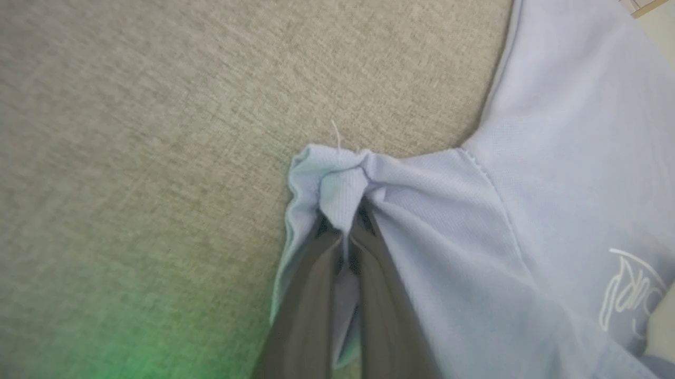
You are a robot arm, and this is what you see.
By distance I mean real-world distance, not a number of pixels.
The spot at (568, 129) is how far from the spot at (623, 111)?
About 44 mm
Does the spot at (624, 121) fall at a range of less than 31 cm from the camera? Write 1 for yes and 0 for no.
1
